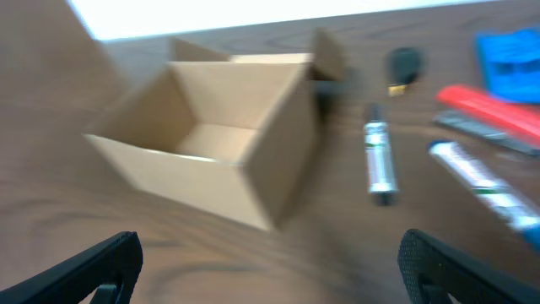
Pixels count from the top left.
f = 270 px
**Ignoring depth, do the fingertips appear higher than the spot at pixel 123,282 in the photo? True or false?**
True.

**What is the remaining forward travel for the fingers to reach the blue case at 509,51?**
About 25.9 cm.

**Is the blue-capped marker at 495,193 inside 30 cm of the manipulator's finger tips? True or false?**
True

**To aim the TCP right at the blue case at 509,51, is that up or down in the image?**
Go up.

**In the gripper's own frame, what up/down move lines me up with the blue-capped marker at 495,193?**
It's 4.9 cm down in the gripper's frame.

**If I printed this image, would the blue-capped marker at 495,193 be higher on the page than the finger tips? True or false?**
True.

